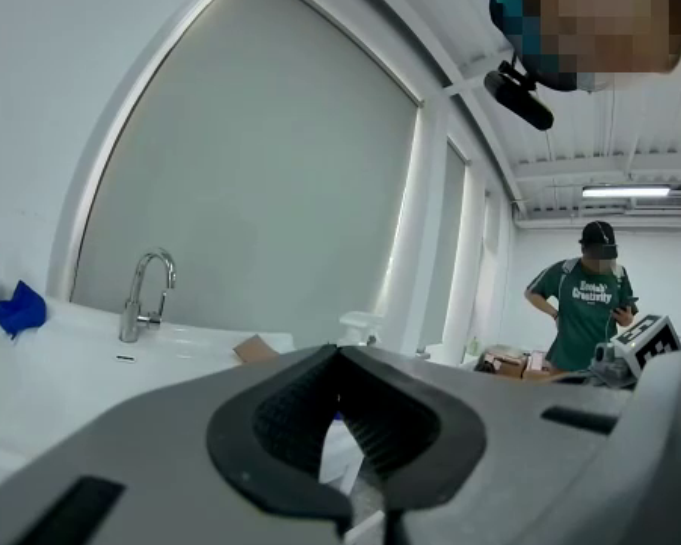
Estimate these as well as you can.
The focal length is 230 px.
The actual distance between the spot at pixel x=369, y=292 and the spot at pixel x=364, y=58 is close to 156.4 cm.
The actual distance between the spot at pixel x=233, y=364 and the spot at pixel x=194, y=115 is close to 87.6 cm.
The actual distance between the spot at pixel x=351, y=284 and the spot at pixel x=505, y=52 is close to 217.1 cm.
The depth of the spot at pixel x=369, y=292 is 141.8 cm.
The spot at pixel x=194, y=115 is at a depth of 63.4 cm.
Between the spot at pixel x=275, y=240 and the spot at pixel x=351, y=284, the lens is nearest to the spot at pixel x=275, y=240.
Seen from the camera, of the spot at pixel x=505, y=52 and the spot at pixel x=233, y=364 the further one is the spot at pixel x=505, y=52.
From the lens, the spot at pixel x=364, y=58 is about 110.9 cm away.
